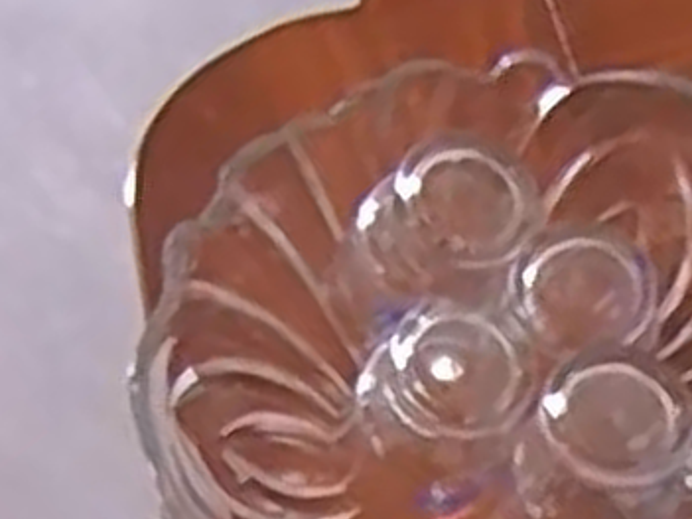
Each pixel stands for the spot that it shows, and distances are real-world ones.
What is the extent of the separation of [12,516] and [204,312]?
0.893 m

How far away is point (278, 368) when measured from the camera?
20.56 inches

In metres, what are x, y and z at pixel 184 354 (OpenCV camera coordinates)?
(-0.050, 0.030, 0.497)

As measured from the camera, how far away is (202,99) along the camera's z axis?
658 millimetres

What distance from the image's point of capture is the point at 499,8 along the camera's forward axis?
2.195 ft

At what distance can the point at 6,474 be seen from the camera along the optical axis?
1.359m

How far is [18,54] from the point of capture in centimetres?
158.4

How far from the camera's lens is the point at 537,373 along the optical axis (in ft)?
1.452

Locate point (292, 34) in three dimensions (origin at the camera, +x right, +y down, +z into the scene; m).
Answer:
(-0.022, -0.095, 0.676)

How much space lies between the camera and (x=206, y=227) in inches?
19.84

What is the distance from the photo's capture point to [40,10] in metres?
1.626

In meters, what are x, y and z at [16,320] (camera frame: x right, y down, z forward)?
(-0.293, 0.055, 1.428)

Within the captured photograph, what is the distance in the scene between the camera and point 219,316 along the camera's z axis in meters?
0.503
